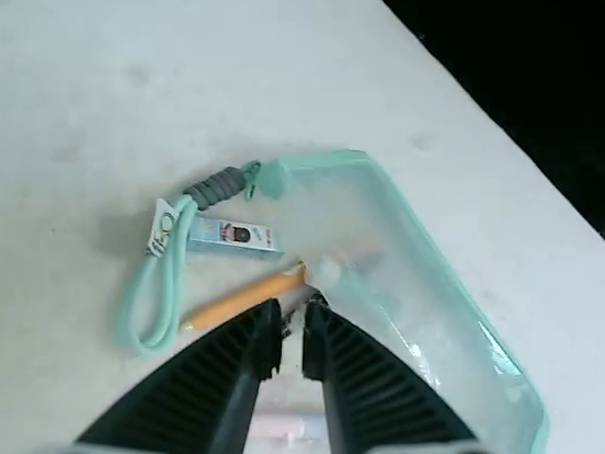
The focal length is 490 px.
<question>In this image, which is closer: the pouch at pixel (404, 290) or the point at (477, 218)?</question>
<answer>The pouch at pixel (404, 290).</answer>
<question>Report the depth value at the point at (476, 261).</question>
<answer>Around 38.6 cm.</answer>
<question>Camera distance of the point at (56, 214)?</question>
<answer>Around 26.2 cm.</answer>
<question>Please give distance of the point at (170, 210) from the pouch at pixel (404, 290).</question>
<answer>Around 16.9 cm.</answer>
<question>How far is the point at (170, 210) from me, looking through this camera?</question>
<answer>Around 27.8 cm.</answer>
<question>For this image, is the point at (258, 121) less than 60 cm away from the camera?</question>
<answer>Yes.</answer>
